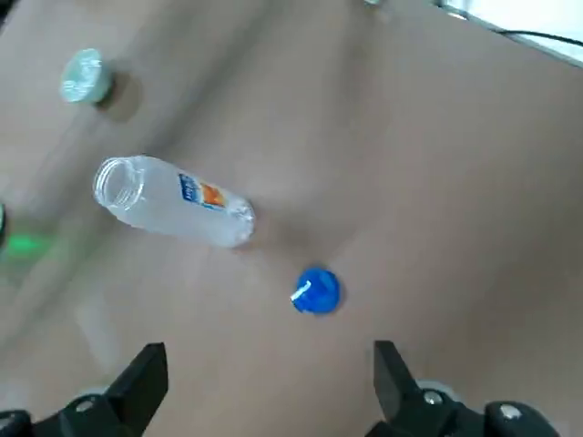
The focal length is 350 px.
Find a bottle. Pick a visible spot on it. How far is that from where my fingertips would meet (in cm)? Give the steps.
Where the fingertips would meet: pixel (273, 343), depth ≈ 15.6 cm
Bottle: pixel (150, 195), depth ≈ 39.9 cm
Ahead = object depth − fingertip depth = 39.9 − 15.6 = 24.3 cm
Right of the fingertips ≈ -15.2 cm
Down from the fingertips ≈ -8.3 cm
Distance = √(ahead² + right² + down²) = √(24.3² + (-15.2)² + (-8.3)²) = 29.8 cm
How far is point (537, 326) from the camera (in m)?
0.385
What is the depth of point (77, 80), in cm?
84.5
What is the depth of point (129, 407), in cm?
10.8
